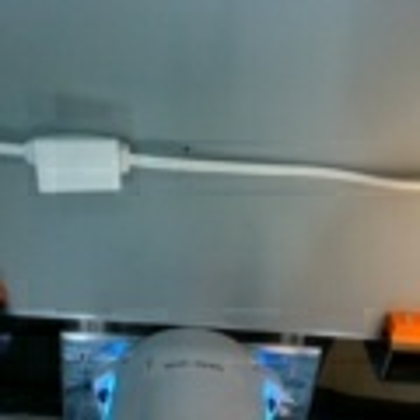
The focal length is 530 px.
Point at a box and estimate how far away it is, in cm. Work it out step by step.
Position in the image: (78, 162)
Opposite edges: (29, 164), (127, 164)
Span in the image = 127 - 29 = 98 px
True span ≈ 5.2 cm
Distance from the camera = focal length · true span / span in the image = 530 · 5.2 / 98 = 28.1 cm
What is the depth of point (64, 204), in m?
0.332
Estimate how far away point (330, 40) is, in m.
0.290
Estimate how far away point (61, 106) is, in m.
0.304
